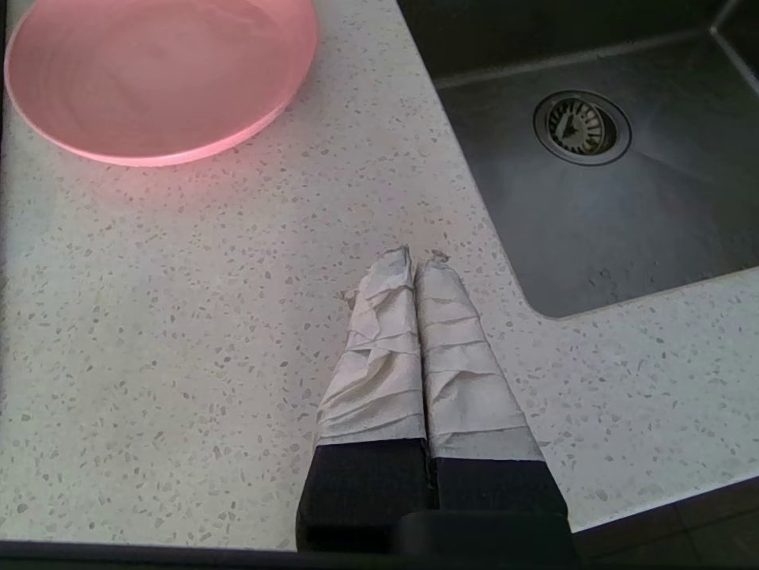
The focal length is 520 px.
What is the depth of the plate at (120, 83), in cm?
32.9
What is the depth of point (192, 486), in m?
0.243
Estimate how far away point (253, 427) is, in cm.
25.5
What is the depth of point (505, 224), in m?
0.567
